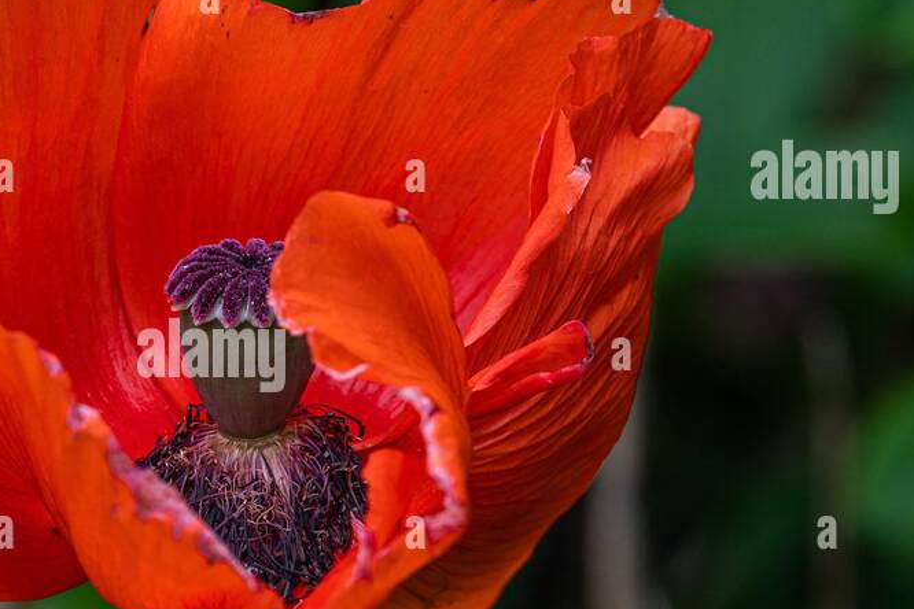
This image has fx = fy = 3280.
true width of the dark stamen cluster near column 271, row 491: 1.1 inches
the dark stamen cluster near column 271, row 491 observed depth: 16.2 inches
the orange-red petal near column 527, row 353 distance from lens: 15.0 inches
